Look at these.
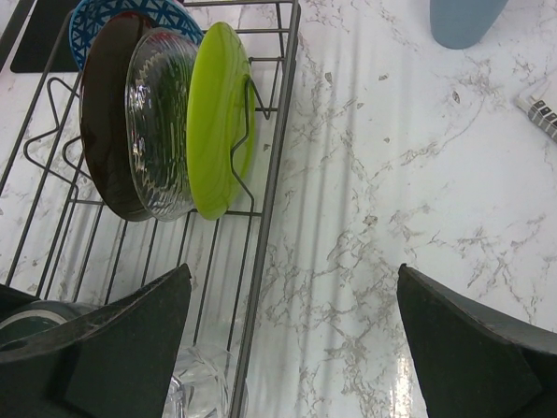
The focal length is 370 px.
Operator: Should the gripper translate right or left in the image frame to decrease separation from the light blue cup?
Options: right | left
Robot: right
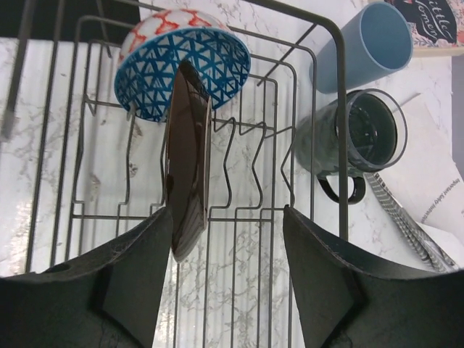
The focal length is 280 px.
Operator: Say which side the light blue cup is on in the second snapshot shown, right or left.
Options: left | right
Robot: right
